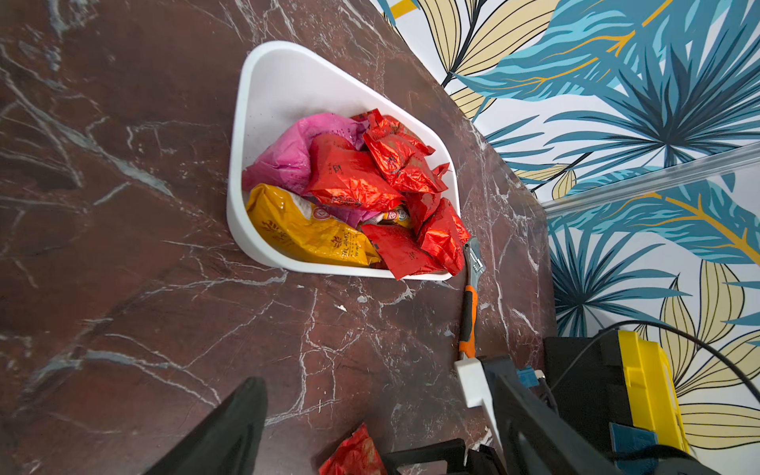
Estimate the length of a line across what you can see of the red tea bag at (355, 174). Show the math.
True size ≈ 4.3 cm
Edges: (351, 207), (359, 151)
Size in pixels = √((359 − 351)² + (207 − 151)²) = 57 px
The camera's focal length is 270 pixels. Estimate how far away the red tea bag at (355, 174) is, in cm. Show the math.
Distance from the camera = focal length × true size / size in pixels = 270 × 4.3 / 57 = 20.4 cm
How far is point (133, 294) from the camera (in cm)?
16.4
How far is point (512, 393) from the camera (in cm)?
8.2
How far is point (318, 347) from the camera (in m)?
0.238
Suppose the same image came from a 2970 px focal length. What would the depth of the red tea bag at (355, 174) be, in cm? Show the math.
Distance from the camera = focal length × true size / size in pixels = 2970 × 4.3 / 57 = 224.1 cm
